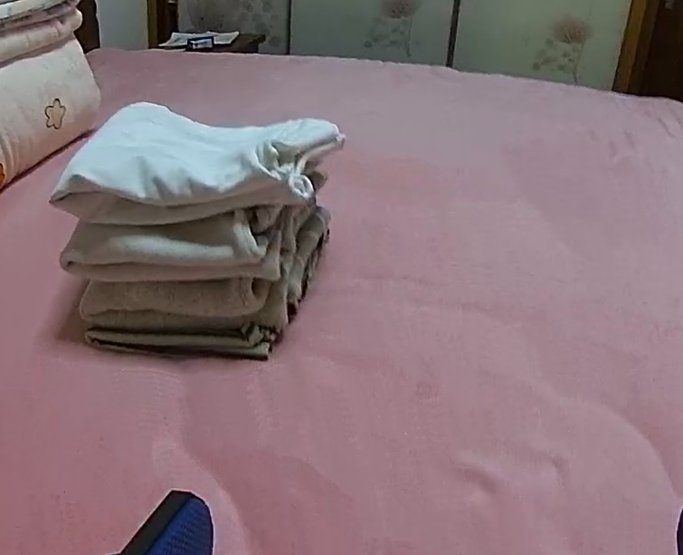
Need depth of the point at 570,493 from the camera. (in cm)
40.0 cm.

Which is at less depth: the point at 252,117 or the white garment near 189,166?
The white garment near 189,166.

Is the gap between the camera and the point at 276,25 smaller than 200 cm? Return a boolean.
False

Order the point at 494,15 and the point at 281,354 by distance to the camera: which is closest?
The point at 281,354.

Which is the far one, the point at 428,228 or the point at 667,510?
The point at 428,228.

